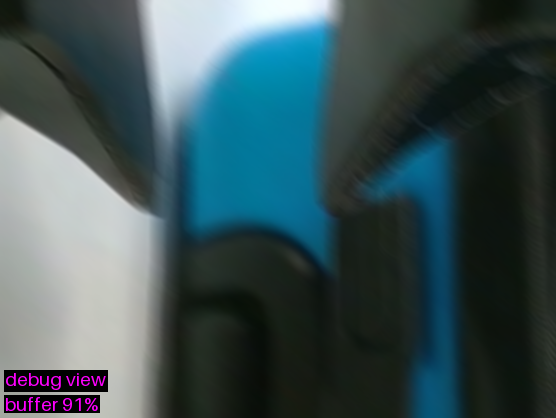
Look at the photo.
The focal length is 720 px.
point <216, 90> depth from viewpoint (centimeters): 25.4
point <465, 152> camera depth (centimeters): 20.8
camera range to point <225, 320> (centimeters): 22.4
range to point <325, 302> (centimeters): 21.6
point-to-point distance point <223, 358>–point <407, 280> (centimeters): 6.2
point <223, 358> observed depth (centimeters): 22.0
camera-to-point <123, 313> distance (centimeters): 23.4
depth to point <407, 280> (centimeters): 20.3
